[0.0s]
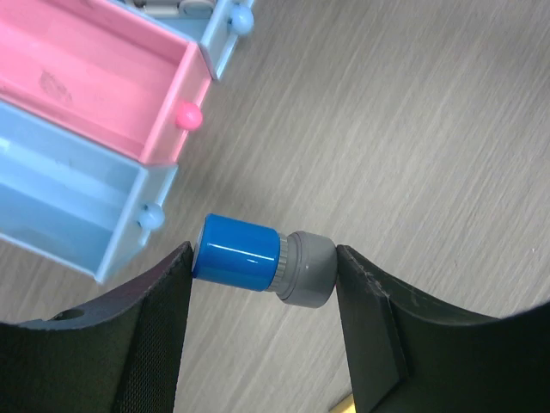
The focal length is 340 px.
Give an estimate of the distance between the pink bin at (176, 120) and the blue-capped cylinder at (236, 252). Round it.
13 cm
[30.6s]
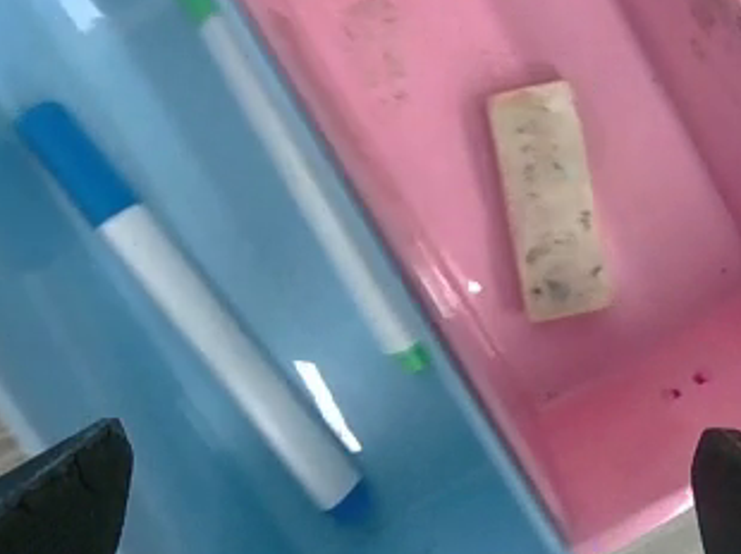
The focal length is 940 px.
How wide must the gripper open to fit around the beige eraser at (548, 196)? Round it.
2 cm
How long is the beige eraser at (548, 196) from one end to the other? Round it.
5 cm
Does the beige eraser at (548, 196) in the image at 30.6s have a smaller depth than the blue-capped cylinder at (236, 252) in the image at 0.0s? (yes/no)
no
